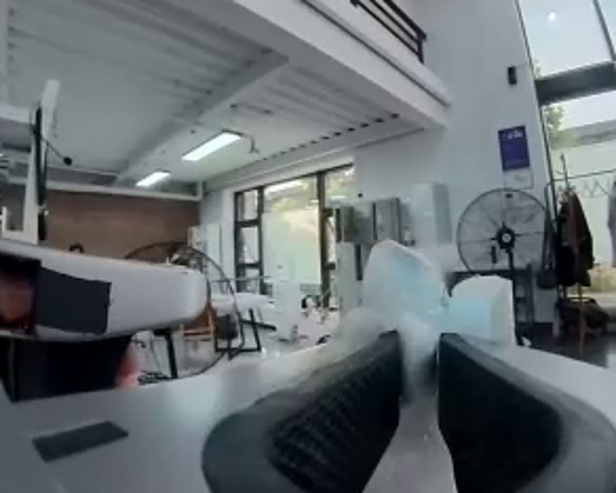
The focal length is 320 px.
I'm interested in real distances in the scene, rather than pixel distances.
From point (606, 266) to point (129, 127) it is 5.65 meters.
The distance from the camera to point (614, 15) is 1.74 meters.
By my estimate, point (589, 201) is 2.24 meters from the camera.
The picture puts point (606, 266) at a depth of 2.18 meters.
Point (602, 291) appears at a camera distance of 2.22 meters.
